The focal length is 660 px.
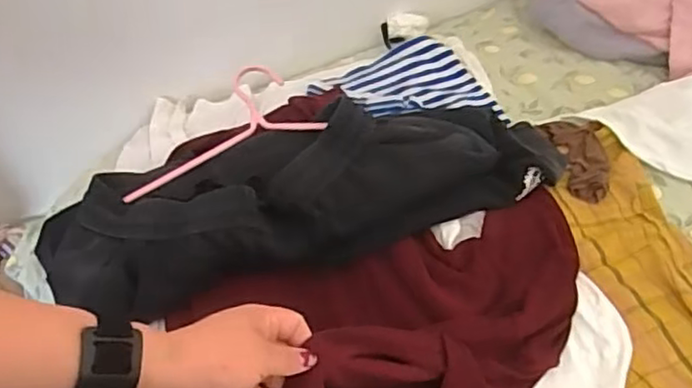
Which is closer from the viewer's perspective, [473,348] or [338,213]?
[473,348]

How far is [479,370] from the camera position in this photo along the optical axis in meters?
0.602

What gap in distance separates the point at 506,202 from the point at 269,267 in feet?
0.865

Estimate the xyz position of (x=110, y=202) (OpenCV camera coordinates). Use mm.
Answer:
(-257, 10, 719)

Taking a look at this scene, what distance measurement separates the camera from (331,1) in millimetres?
866

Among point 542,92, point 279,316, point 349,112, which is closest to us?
point 279,316

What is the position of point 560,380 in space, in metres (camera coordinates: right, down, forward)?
(0.208, 0.181, 0.638)

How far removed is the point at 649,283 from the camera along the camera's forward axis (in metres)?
0.675

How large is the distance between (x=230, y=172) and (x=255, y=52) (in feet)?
0.791

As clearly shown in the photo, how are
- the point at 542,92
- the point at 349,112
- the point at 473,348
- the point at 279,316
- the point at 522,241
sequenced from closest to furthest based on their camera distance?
the point at 279,316
the point at 473,348
the point at 522,241
the point at 349,112
the point at 542,92

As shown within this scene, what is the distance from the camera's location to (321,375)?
486 mm

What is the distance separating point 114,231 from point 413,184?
12.67 inches

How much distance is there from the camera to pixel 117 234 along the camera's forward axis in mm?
692

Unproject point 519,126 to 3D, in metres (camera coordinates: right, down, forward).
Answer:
(0.207, -0.080, 0.787)

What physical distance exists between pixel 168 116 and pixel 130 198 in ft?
0.635

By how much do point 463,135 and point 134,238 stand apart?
37.8 cm

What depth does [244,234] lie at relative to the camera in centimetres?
66.7

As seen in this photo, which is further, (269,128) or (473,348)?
(269,128)

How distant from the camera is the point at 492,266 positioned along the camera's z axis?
68.6 centimetres

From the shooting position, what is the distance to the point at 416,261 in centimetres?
69.4

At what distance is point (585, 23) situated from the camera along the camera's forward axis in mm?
886

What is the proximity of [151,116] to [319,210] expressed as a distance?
0.338m

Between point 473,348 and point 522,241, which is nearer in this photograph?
point 473,348
